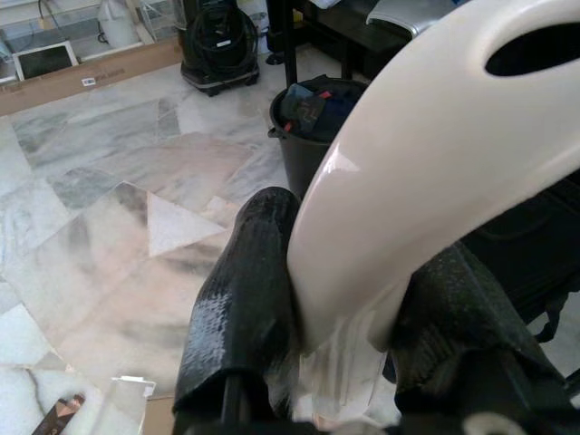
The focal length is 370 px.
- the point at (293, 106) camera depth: 34 inches
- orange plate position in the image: Not in frame
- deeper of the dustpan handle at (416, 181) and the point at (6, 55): The point at (6, 55)
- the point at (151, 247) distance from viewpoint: 37 inches
